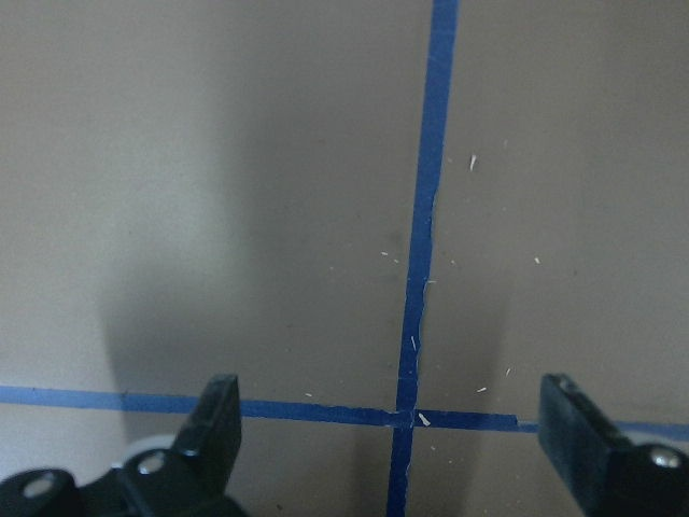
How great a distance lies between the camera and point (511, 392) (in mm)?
236

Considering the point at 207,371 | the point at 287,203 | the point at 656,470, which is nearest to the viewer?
the point at 656,470

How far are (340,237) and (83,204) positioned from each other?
114 mm

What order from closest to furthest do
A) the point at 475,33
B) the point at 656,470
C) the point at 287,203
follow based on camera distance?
the point at 656,470
the point at 475,33
the point at 287,203

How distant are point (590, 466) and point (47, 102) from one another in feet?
0.761

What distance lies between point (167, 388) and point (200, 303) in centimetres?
5.0

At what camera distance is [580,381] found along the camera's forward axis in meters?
0.233

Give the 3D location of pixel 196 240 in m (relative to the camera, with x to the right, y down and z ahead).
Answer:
(-0.067, -0.009, 0.222)

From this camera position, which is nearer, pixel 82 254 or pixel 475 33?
pixel 475 33

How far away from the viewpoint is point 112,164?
0.214 metres

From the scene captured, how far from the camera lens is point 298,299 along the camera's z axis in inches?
8.96

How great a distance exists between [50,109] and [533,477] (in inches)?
11.03

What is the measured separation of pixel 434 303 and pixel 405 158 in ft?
0.215

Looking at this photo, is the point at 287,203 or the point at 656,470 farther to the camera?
the point at 287,203

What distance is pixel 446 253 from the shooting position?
0.218 metres

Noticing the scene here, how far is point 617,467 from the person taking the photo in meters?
0.099

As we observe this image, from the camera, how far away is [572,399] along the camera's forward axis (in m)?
0.119

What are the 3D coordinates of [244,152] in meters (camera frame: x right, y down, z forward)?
(-0.043, -0.045, 0.210)

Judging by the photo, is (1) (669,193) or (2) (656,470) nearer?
(2) (656,470)

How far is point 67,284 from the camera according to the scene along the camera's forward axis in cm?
23.1

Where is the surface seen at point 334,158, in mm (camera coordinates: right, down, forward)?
(-5, -42, 209)

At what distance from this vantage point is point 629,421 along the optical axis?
23.7cm
